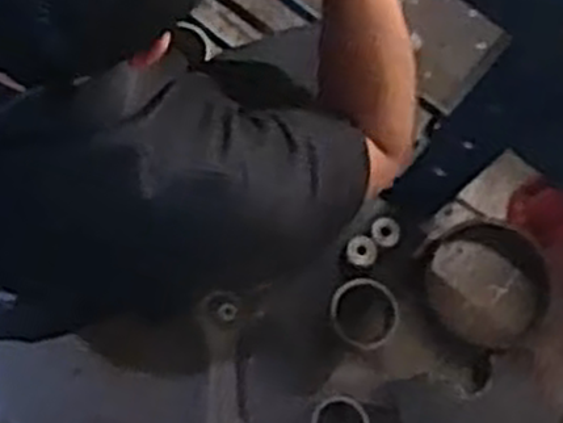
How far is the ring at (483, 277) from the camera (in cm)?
134.9
